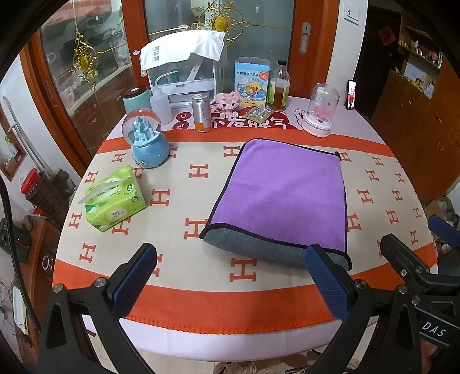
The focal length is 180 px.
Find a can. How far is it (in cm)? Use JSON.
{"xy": [203, 112], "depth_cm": 46.3}
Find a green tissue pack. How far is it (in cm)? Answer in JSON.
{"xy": [115, 198], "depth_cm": 30.6}
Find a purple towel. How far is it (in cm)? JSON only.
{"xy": [285, 196], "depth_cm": 37.5}
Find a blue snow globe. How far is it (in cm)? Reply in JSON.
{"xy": [147, 141], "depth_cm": 38.1}
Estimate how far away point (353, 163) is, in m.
0.448
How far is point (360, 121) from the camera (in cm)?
61.9
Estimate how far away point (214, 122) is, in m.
0.550
